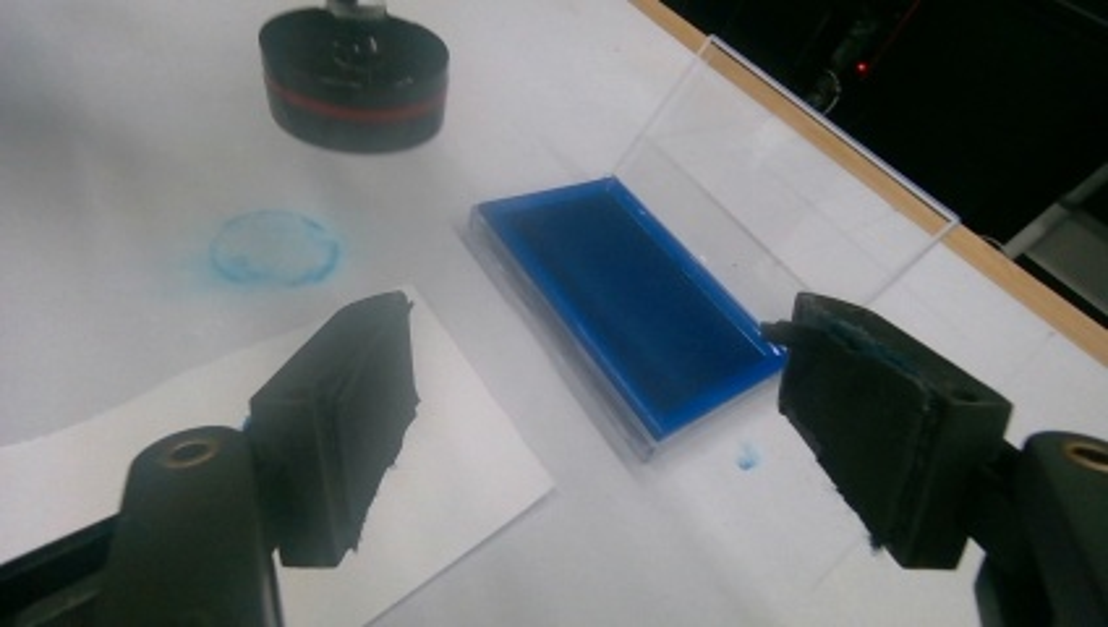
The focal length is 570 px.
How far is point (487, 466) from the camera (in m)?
0.196
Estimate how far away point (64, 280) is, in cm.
20.1
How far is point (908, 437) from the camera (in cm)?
7.1
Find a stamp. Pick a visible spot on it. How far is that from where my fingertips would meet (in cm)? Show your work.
Where the fingertips would meet: pixel (597, 346), depth ≈ 11.2 cm
Stamp: pixel (356, 58), depth ≈ 15.0 cm
Ahead = object depth - fingertip depth = 15.0 - 11.2 = 3.8 cm
Right of the fingertips ≈ -6.1 cm
Down from the fingertips ≈ -7.4 cm
Straight-line distance = sqrt(ahead^2 + right^2 + down^2) = sqrt(3.8^2 + (-6.1)^2 + (-7.4)^2) = 10.3 cm
